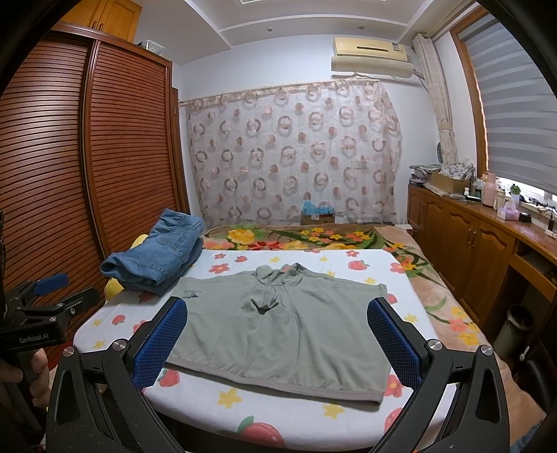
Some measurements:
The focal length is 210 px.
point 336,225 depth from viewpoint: 156.8 cm
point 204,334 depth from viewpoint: 29.2 cm
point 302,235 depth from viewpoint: 143.0 cm
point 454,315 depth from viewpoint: 48.9 cm
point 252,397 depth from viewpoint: 19.6 cm
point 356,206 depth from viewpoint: 208.5 cm
